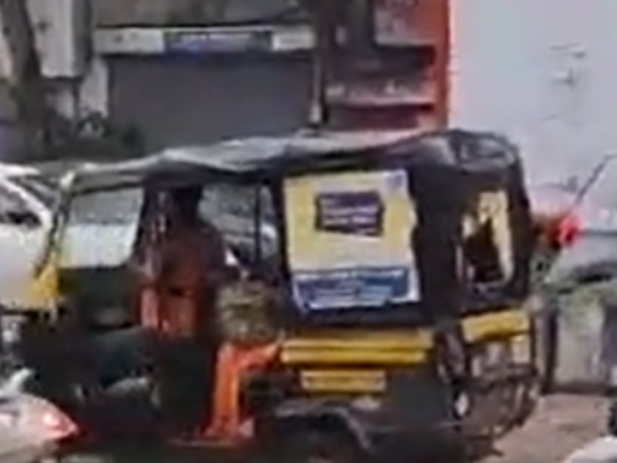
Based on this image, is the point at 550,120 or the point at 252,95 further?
the point at 252,95

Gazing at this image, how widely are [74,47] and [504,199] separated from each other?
25.0 m

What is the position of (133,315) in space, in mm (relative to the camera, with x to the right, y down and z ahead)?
(-818, 391, 17981)

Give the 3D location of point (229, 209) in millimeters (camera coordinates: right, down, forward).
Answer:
(-367, -103, 17815)

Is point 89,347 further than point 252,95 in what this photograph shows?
No

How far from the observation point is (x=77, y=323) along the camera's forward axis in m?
18.0

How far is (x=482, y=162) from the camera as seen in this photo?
17.6m

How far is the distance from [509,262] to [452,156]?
92 cm

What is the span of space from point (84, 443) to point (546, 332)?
372 centimetres

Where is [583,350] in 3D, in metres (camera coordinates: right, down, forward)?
(1.62, 0.70, 22.74)

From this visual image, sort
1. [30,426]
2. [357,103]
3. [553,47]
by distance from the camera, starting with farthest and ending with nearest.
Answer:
[357,103]
[553,47]
[30,426]

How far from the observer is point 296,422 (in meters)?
17.3

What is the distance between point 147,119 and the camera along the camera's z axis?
4371 cm

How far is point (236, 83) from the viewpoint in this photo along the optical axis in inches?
1708

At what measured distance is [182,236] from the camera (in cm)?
1782

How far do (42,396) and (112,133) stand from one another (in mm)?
24931

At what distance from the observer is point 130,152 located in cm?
4246

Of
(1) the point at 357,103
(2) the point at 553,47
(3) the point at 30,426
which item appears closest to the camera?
(3) the point at 30,426

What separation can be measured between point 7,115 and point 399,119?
311 inches

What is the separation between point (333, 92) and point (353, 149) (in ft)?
71.2

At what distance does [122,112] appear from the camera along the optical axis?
4354 centimetres

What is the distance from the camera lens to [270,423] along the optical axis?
1735 centimetres

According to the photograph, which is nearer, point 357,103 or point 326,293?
point 326,293
